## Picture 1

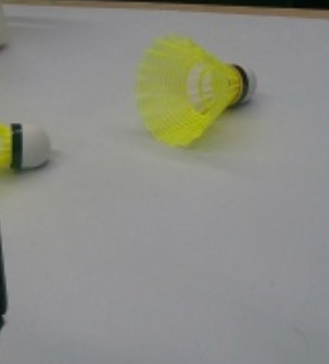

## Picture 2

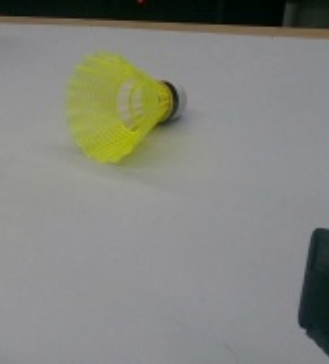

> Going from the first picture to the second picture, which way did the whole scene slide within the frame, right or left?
left
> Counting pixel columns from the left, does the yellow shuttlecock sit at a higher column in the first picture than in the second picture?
yes
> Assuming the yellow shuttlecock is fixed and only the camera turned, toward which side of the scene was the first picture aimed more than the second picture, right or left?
left
